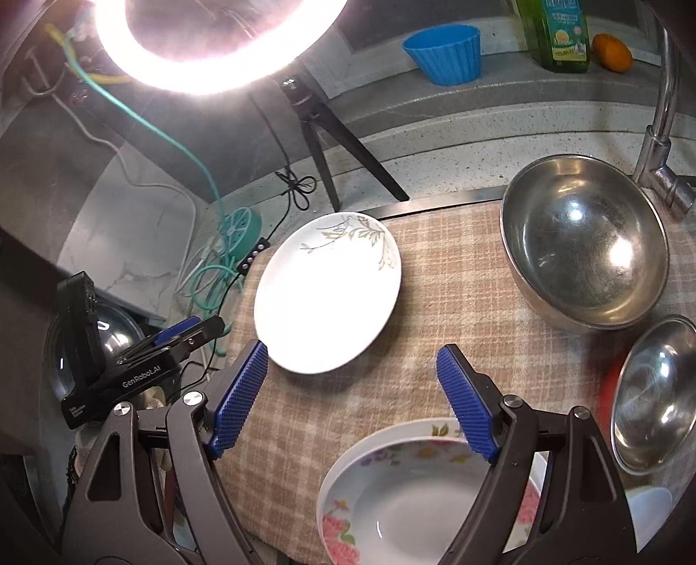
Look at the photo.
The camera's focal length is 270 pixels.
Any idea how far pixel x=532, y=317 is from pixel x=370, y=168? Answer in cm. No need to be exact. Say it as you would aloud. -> Twenty-four centimetres
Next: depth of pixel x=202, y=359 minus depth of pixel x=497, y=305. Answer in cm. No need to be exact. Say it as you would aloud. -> Twenty-one centimetres
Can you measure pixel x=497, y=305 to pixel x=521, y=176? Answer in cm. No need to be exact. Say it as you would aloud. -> Eleven centimetres
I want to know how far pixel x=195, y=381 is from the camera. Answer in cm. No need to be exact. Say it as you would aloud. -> Forty centimetres
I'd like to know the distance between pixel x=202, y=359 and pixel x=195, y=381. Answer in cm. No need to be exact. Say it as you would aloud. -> Four centimetres
